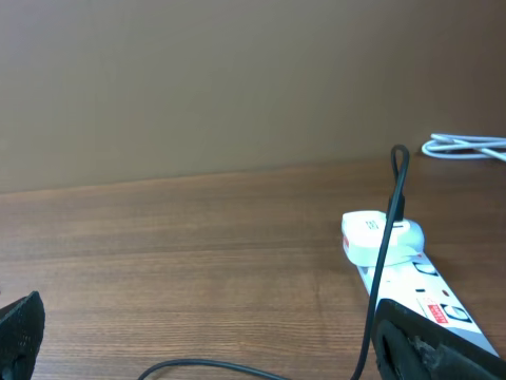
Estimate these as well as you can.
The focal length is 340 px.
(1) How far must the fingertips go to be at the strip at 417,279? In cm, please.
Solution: 28.7
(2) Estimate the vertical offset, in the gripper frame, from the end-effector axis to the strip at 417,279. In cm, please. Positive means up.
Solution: -12.9
